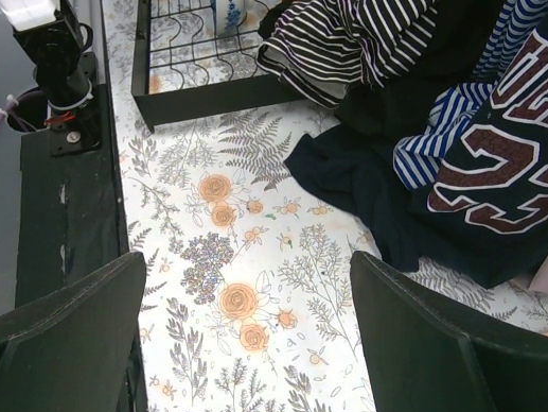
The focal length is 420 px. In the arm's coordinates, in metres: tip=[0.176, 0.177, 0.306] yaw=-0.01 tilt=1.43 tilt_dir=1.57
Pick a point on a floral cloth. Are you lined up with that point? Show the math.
Floral cloth: pixel (255, 363)
Where the gripper would land if lowered vertically: (268, 390)
Gap right in the picture ≈ -0.011 m
Gap up in the picture ≈ 0.025 m
Picture right, in the arm's axes = (cos(yaw), sin(yaw)) = (cos(-0.01), sin(-0.01)) = (1.000, -0.010)
Picture up, in the arm's axes = (-sin(yaw), cos(yaw)) = (0.010, 1.000)
Move = gap right * picture right + gap up * picture up = -0.011 * (1.000, -0.010) + 0.025 * (0.010, 1.000) = (-0.011, 0.025) m
New position = tip + move = (0.176, 0.177) + (-0.011, 0.025) = (0.165, 0.202) m
Length of the move = sqrt((-0.011)^2 + 0.025^2) = 0.027 m
Lined up (within 0.02 m)? 0.027 >= 0.02, so no
